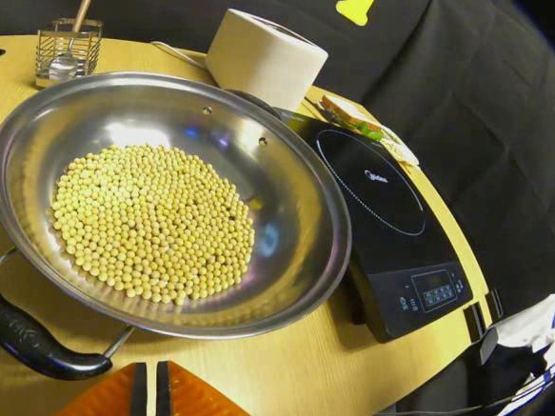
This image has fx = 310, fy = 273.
farther object (the spot at (369, 305) | the spot at (353, 227))	spot at (353, 227)
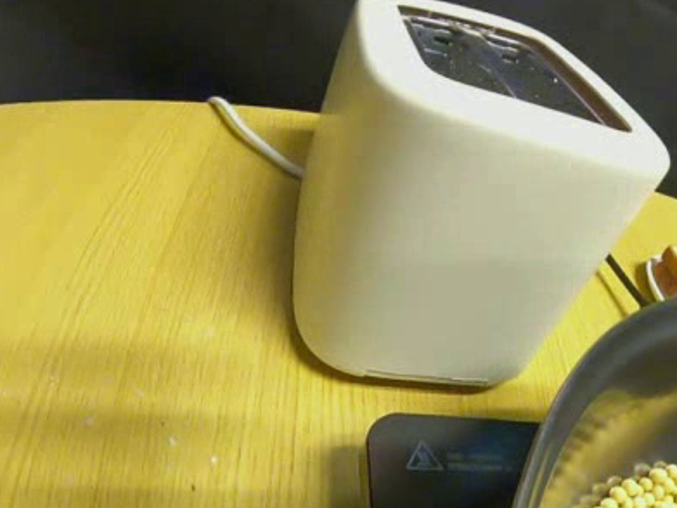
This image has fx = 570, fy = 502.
farther object (the spot at (196, 78) | the spot at (245, 325))	spot at (196, 78)
